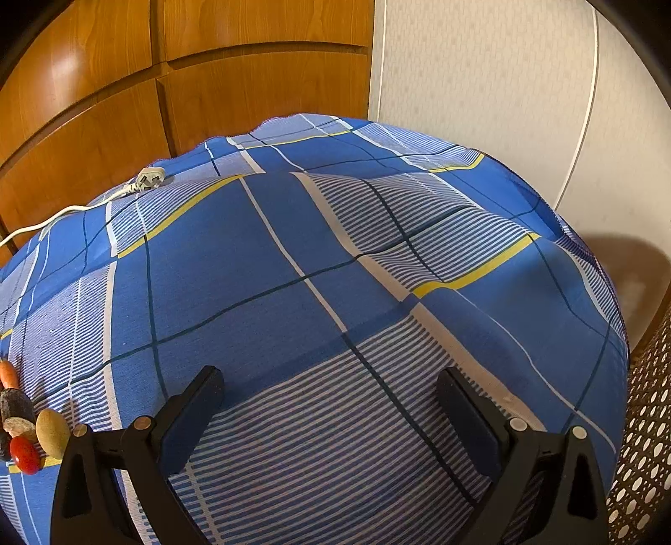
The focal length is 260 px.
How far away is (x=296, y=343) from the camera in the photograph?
124mm

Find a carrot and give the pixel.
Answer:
[9,374]

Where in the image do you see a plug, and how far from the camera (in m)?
(147, 180), 0.222 m

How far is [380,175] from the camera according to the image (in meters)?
0.252

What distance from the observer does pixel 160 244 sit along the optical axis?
0.560 feet

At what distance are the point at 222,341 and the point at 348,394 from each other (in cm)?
6.8

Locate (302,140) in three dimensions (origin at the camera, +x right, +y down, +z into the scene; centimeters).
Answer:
(-3.9, -21.5, 31.7)

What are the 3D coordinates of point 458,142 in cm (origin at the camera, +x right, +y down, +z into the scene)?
(21.4, -25.2, 34.0)

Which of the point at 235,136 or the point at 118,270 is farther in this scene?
the point at 235,136

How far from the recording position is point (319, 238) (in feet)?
0.571

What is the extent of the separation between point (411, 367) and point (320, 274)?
0.076 m

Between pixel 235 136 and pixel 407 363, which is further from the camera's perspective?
pixel 235 136

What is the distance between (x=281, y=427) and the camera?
96 mm

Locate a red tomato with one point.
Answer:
(25, 455)

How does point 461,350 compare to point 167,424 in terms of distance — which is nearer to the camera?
point 167,424

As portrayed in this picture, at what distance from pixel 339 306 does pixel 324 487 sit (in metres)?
0.091

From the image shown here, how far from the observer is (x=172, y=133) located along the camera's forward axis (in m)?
0.292

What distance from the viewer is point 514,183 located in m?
0.250

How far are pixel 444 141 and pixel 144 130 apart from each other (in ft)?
1.550

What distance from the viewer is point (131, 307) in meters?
0.134
